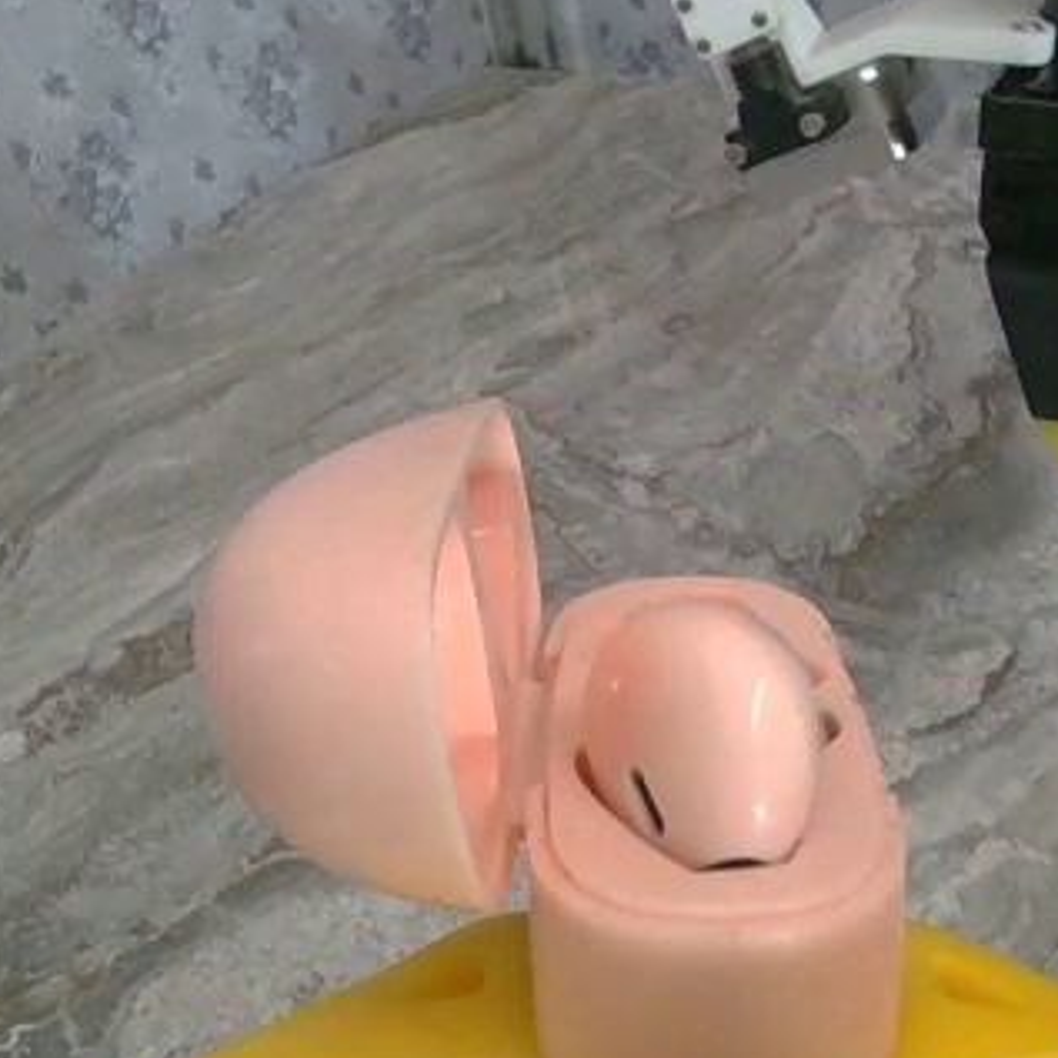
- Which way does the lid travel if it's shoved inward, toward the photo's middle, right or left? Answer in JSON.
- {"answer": "right"}
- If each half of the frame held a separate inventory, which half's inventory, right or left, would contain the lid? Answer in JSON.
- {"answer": "left"}
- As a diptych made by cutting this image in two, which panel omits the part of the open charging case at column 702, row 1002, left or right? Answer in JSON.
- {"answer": "left"}
